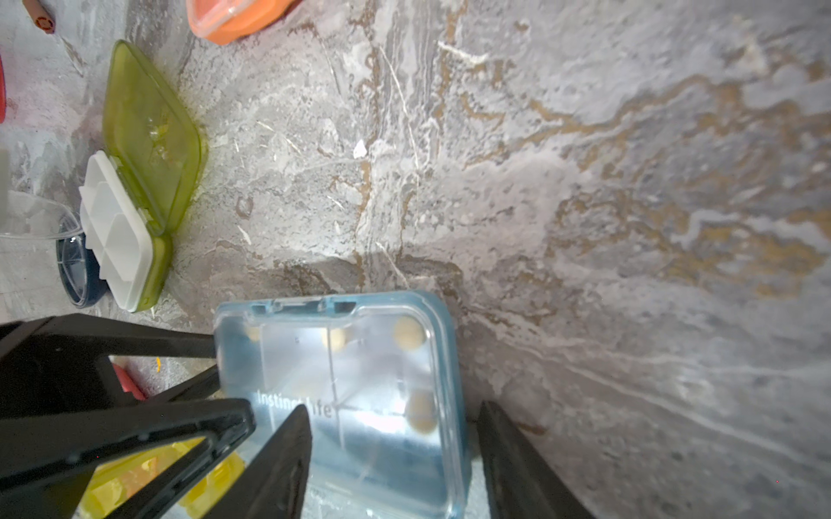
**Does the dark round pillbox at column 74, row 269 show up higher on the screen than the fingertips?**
yes

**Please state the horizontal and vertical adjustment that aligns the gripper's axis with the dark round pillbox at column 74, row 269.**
27.5 cm to the left, 3.1 cm down

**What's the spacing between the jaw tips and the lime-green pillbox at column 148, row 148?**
21.3 cm

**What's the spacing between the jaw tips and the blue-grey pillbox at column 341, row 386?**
2.3 cm

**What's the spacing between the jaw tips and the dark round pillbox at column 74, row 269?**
31.4 cm

